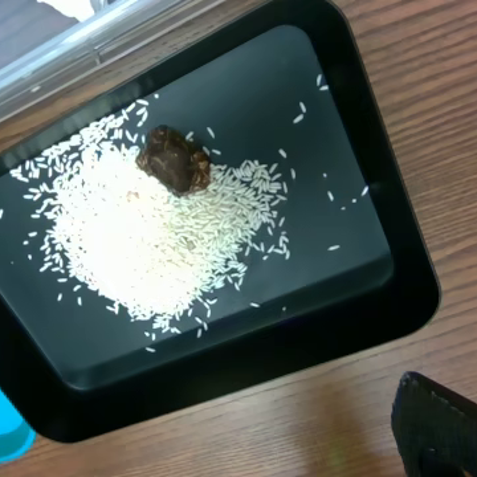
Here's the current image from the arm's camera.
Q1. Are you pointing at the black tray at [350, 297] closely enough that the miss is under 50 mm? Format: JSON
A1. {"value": false}

